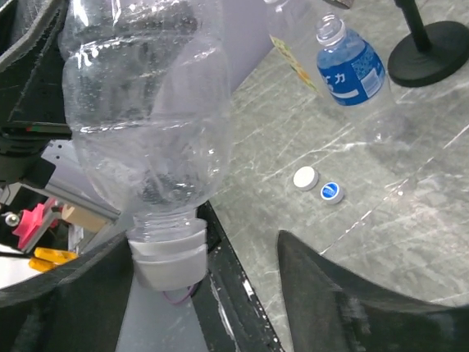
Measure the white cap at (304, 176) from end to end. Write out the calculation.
True size ≈ 4.0 cm
Edge pixels: (296, 171), (315, 184)
Size in the image = √((315 − 296)² + (184 − 171)²) = 23 px
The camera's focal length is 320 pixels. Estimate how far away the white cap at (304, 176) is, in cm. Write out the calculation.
Distance = focal length × true size ÷ size in the image = 320 × 4.0 ÷ 23 = 55.7 cm
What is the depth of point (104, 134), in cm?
10.6
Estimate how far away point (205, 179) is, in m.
0.115
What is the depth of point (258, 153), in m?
0.653
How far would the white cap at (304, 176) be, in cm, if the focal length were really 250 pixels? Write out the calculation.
Distance = focal length × true size ÷ size in the image = 250 × 4.0 ÷ 23 = 43.5 cm
